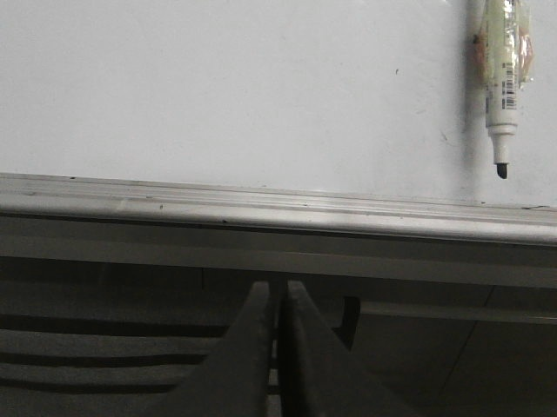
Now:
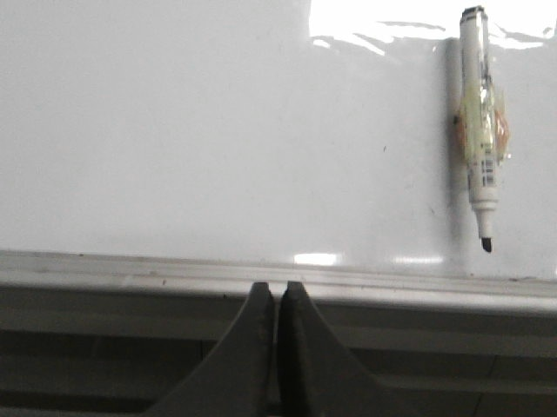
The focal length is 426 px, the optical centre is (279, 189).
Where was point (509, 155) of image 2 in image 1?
[531, 78]
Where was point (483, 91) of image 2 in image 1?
[508, 6]
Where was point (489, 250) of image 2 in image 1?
[504, 176]
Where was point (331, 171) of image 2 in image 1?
[338, 93]
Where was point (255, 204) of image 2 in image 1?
[257, 128]
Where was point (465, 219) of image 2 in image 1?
[479, 145]
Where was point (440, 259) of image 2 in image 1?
[451, 186]
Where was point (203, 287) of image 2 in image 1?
[202, 212]
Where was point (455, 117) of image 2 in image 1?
[475, 36]
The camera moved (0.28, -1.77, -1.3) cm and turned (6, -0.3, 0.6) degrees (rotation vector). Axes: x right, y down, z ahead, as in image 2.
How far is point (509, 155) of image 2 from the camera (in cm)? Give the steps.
Same point in image 1: (531, 78)
Lens distortion: small
With the camera's turn undone = (531, 78) rotated by (-6, 0.3, -0.6) degrees = (528, 122)
Disparity in y = 122 - 155 = -33 px
Pixels from centre = 122 - 189 = -67 px
Depth = (focal length * move down - pixels from centre * move ahead) / disparity = (426 * (-1.77) - (-67) * (-1.3)) / (-33) = (-754.02 - 87.1) / (-33) = -841.12 / (-33) = 25.5 cm
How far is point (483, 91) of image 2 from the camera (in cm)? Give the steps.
Same point in image 1: (508, 6)
Lens distortion: small
With the camera's turn undone = (508, 6) rotated by (-6, 0.3, -0.6) degrees = (500, 54)
Disparity in y = 54 - 91 = -37 px
Pixels from centre = 54 - 189 = -135 px
Depth = (focal length * move down - pixels from centre * move ahead) / disparity = (426 * (-1.77) - (-135) * (-1.3)) / (-37) = (-754.02 - 175.5) / (-37) = -929.52 / (-37) = 25.1 cm
